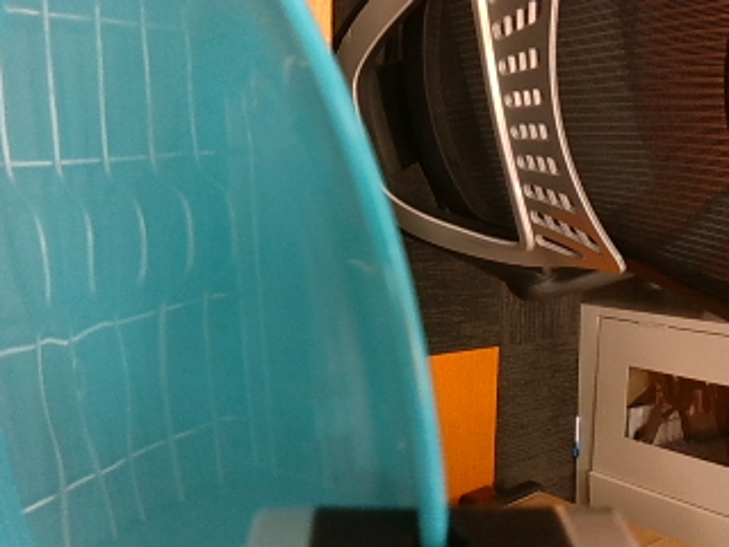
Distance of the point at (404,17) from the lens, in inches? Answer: Depth: 34.1in.
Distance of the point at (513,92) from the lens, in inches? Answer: Depth: 30.2in.
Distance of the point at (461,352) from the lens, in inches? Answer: Depth: 63.4in.
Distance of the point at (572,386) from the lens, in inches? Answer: Depth: 75.1in.
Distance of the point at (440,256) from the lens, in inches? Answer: Depth: 60.8in.
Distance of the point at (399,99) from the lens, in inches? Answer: Depth: 38.3in.
